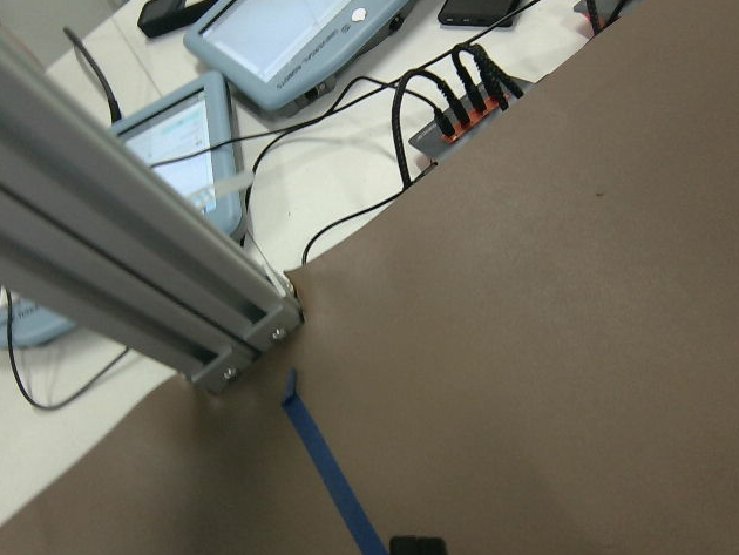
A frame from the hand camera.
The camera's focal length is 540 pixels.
> In this image, which is closer: the spot at pixel column 703, row 344 or the spot at pixel column 726, row 136?
the spot at pixel column 703, row 344
> farther from camera: the spot at pixel column 727, row 488 or the spot at pixel column 331, row 516?
the spot at pixel column 331, row 516
> Give me the range from the camera to the spot at pixel column 61, row 405.
48.5 cm
> I'd like the distance from the camera to the spot at pixel column 565, row 392.
23.2 cm
